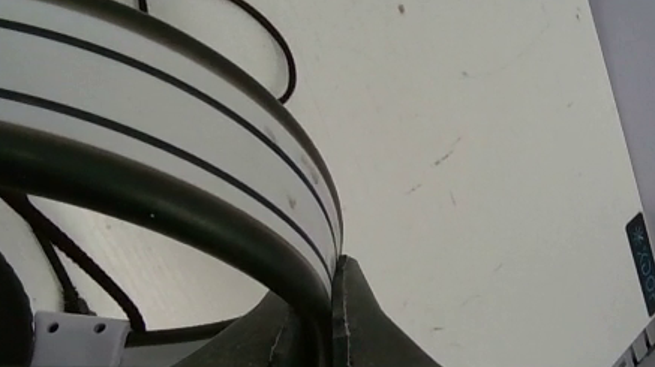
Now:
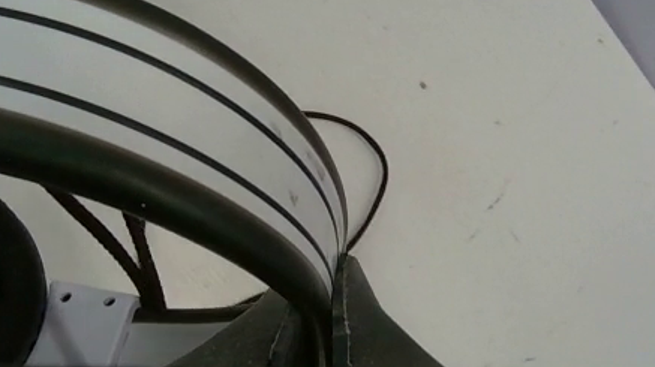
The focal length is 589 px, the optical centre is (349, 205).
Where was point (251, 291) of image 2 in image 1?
hidden
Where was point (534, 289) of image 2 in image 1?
[458, 258]
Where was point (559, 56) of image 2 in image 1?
[538, 20]
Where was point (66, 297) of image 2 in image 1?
moved
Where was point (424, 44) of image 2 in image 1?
out of view
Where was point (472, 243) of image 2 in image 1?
[411, 196]
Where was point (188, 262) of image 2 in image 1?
hidden
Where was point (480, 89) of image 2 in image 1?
[456, 31]
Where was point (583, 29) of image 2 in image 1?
out of view
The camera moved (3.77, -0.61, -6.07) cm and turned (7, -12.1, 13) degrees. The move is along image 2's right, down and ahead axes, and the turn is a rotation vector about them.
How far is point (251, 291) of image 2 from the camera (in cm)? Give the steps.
Match in image 1: hidden, so can't triangulate
Depth by eye ≈ 39.3 cm
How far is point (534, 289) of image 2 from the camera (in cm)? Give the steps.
Match in image 1: (458, 258)
Lens distortion: small
With the camera's turn undone = (458, 258) rotated by (-7, 12.1, -13) degrees = (615, 294)
Disparity in x = 615 - 534 = 81 px
Pixels from centre = 615 - 349 = 266 px
Depth = (focal length × move right - pixels from centre × move ahead) / disparity = (589 × 3.77 - 266 × (-6.07)) / 81 = (2220.53 - (-1614.62)) / 81 = 3835.15 / 81 = 47.3 cm
